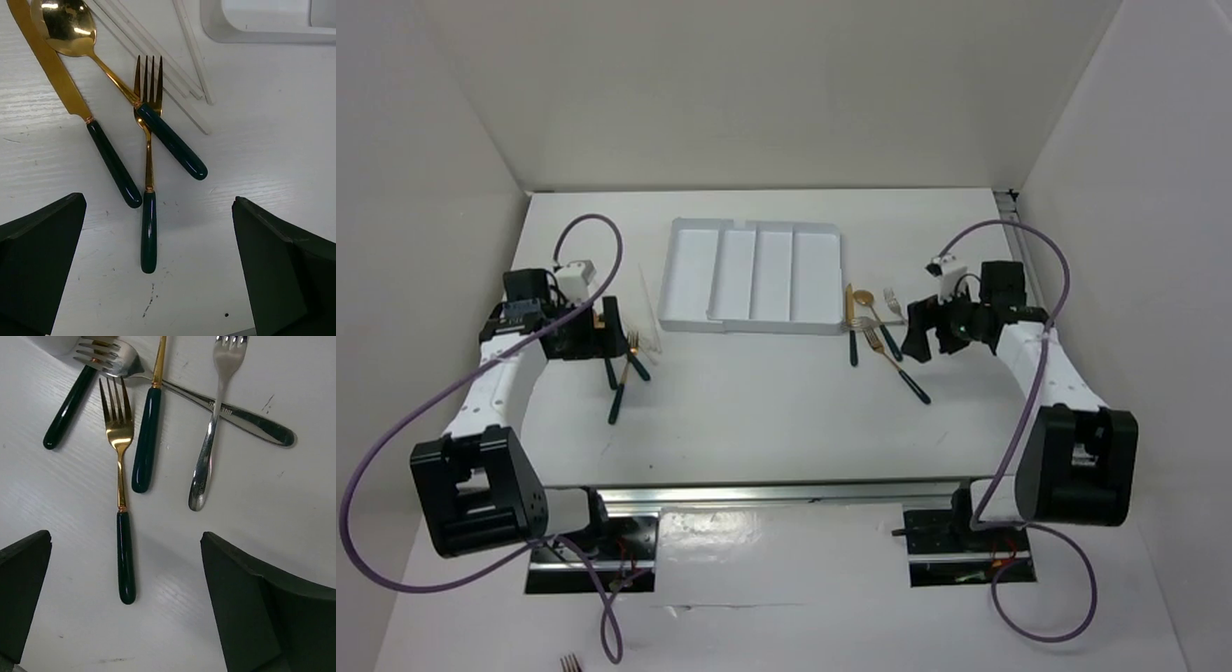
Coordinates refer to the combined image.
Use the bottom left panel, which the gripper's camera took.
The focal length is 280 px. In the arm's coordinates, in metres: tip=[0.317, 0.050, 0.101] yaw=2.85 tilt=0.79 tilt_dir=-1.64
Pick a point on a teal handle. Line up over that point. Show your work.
Teal handle: pixel (146, 434)
Going straight down, the gripper lands at: (150, 513)
Offset right in the picture ≈ -0.003 m
Offset up in the picture ≈ 0.066 m
Picture right, in the arm's axes = (cos(yaw), sin(yaw)) = (cos(2.85), sin(2.85)) = (-0.958, 0.287)
Picture up, in the arm's axes = (-sin(yaw), cos(yaw)) = (-0.287, -0.958)
Move = offset right * picture right + offset up * picture up = -0.003 * (-0.958, 0.287) + 0.066 * (-0.287, -0.958) = (-0.016, -0.064) m
New position = tip + move = (0.317, 0.050) + (-0.016, -0.064) = (0.301, -0.014) m
Distance to move = sqrt((-0.016)^2 + (-0.064)^2) = 0.066 m
Lined up already (within 0.02 m)? 0.066 >= 0.02, so no
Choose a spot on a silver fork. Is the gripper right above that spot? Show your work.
Silver fork: pixel (213, 427)
Going straight down, the gripper lands at: (150, 513)
Offset right in the picture ≈ 0.050 m
Offset up in the picture ≈ 0.071 m
Picture right, in the arm's axes = (cos(yaw), sin(yaw)) = (cos(2.85), sin(2.85)) = (-0.958, 0.287)
Picture up, in the arm's axes = (-sin(yaw), cos(yaw)) = (-0.287, -0.958)
Move = offset right * picture right + offset up * picture up = 0.050 * (-0.958, 0.287) + 0.071 * (-0.287, -0.958) = (-0.068, -0.054) m
New position = tip + move = (0.317, 0.050) + (-0.068, -0.054) = (0.249, -0.004) m
Distance to move = sqrt((-0.068)^2 + (-0.054)^2) = 0.087 m
Lined up (within 0.02 m)? 0.087 >= 0.02, so no
